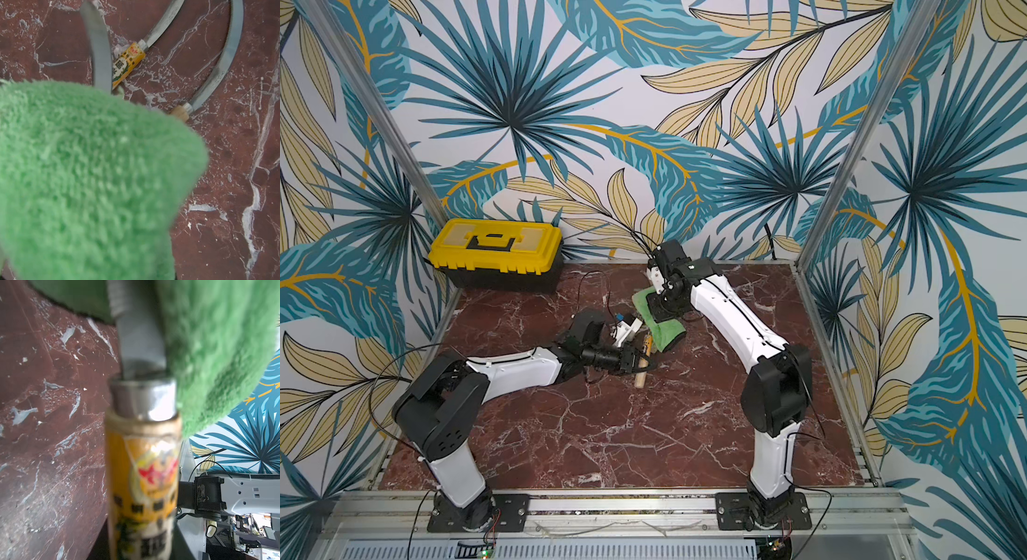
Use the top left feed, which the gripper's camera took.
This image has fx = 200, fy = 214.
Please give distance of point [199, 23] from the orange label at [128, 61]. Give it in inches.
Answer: approx. 4.0 inches
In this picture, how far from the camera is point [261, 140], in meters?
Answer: approx. 0.276 meters
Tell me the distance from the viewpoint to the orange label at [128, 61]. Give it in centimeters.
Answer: approx. 23.8 centimeters
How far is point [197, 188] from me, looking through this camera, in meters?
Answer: approx. 0.275 meters
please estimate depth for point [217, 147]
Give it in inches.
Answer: approx. 10.7 inches
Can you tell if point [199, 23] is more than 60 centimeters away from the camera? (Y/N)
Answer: N
